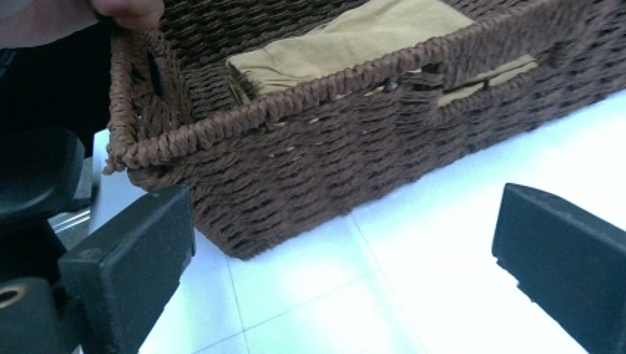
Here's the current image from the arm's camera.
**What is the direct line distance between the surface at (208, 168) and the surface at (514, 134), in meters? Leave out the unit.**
0.217

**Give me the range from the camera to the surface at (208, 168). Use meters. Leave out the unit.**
0.145

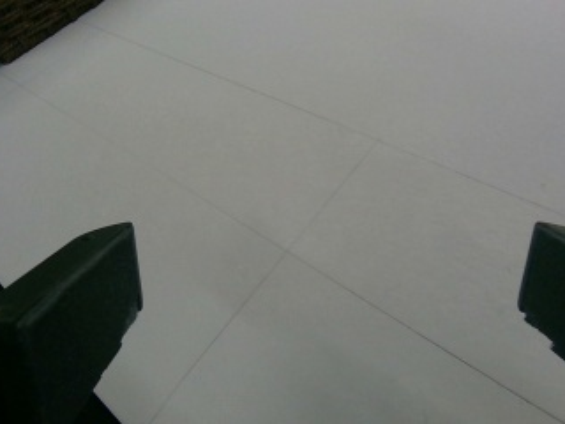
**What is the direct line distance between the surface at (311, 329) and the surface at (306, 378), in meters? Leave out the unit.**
0.022

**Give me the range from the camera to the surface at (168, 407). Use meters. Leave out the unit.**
0.171

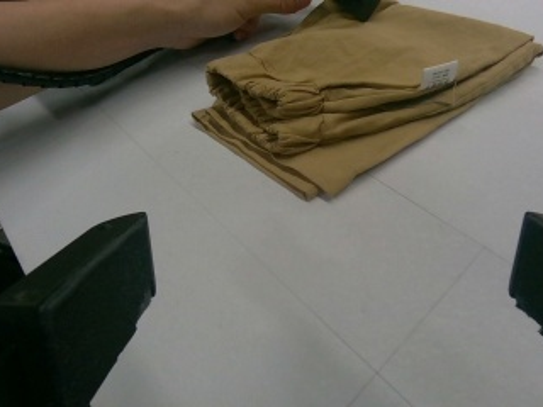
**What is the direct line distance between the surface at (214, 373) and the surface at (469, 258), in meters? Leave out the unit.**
0.148

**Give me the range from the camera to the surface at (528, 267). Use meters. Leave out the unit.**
0.083

